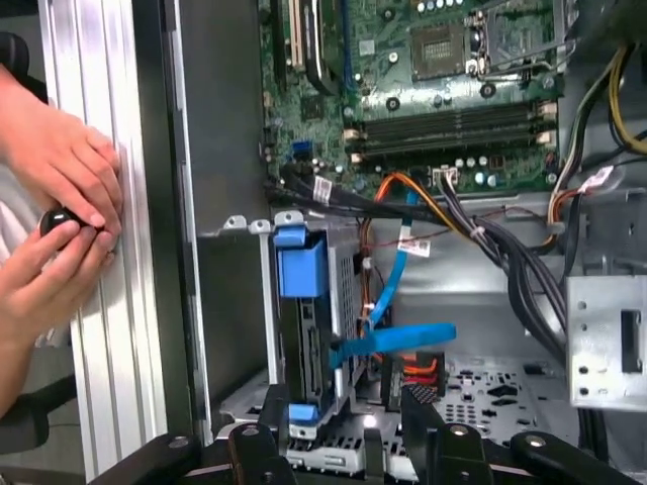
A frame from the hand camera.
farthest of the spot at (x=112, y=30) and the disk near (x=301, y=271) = The spot at (x=112, y=30)
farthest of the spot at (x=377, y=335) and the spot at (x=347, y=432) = The spot at (x=347, y=432)
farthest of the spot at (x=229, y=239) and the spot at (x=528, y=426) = The spot at (x=229, y=239)
